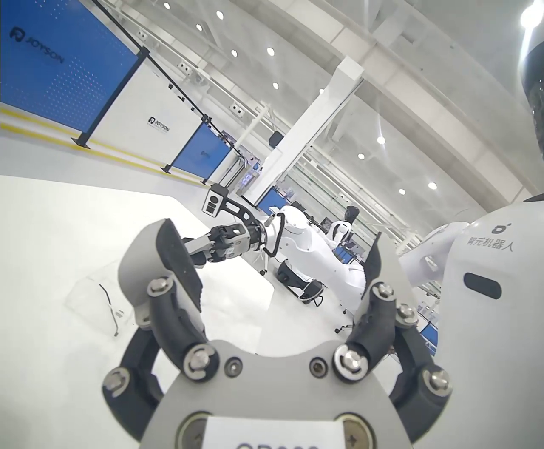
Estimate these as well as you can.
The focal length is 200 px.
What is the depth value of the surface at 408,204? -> 524.4 centimeters.
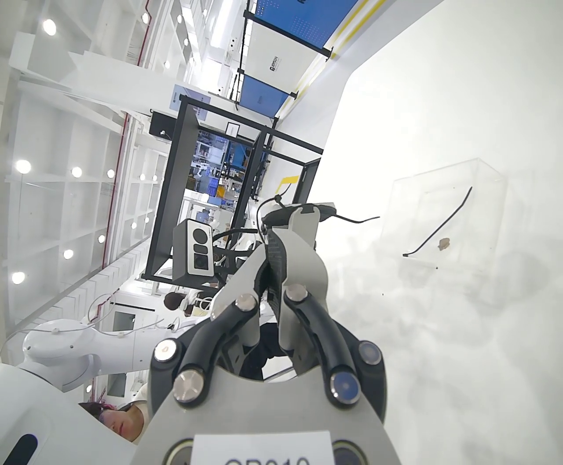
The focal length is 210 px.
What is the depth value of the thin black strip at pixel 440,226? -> 22.5 centimeters.
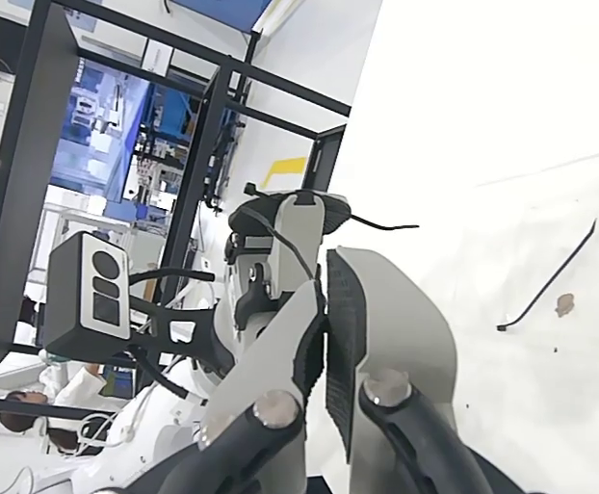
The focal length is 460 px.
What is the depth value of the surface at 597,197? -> 24.7 centimeters.
